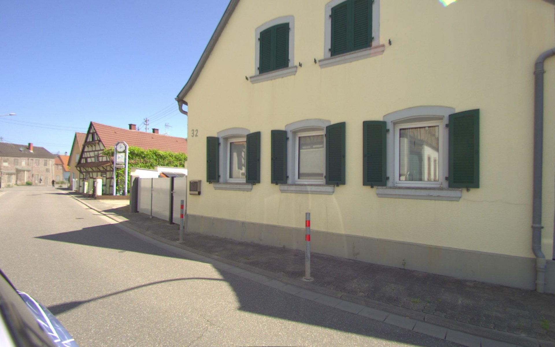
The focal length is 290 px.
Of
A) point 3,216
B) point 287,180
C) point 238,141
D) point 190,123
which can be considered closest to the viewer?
point 287,180

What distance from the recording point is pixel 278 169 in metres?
6.53

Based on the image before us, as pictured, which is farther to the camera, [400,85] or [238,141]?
[238,141]

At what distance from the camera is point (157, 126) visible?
3637cm

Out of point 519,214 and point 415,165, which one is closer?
point 519,214

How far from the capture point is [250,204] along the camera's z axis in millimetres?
6970

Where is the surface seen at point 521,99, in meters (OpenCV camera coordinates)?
(3.61, -1.03, 4.18)

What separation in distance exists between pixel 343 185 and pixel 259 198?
210 centimetres

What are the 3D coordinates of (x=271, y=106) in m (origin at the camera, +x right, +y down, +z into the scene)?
(-0.05, -1.50, 6.71)

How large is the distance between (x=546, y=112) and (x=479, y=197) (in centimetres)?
140

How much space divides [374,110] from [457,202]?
203cm

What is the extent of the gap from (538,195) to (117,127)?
34.6 meters

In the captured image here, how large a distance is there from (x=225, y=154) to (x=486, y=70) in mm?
5732

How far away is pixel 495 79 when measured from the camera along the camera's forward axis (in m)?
4.34

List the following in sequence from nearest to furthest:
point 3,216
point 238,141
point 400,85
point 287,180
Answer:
point 400,85
point 287,180
point 238,141
point 3,216

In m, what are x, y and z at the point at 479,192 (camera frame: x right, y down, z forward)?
(3.18, 0.30, 4.45)

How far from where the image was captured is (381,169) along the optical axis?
5233 mm

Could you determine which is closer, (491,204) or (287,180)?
(491,204)

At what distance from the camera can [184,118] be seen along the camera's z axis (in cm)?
827

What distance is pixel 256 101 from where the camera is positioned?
274 inches

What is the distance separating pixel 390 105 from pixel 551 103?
2127 mm

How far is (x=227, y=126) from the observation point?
24.5ft

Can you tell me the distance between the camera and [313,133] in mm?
6394
